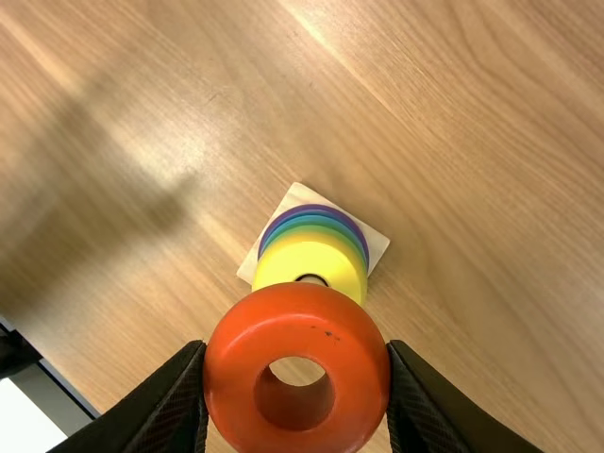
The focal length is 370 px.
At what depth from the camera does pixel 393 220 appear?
28.6cm

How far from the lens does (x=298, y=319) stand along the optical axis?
0.08m

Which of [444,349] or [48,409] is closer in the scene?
[444,349]

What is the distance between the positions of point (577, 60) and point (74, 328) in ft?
1.47

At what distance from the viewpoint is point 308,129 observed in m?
0.28

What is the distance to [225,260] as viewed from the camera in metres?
0.29

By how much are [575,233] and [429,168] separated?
124 millimetres

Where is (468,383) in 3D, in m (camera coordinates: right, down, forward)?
(0.139, 0.125, 0.292)

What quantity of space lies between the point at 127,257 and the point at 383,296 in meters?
0.21

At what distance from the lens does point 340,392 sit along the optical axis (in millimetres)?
83

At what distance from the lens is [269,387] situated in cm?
9.4

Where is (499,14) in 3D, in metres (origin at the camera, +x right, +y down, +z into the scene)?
(0.153, -0.161, 0.273)

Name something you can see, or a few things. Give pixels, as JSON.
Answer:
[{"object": "broad yellow ring", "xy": [311, 256]}, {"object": "purple ring", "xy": [307, 208]}, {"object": "thick round ring", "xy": [297, 329]}]

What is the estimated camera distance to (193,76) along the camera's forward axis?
0.937ft

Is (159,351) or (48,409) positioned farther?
(48,409)

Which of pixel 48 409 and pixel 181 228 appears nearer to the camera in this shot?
pixel 181 228

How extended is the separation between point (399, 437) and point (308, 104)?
0.25m

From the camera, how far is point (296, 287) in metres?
0.09
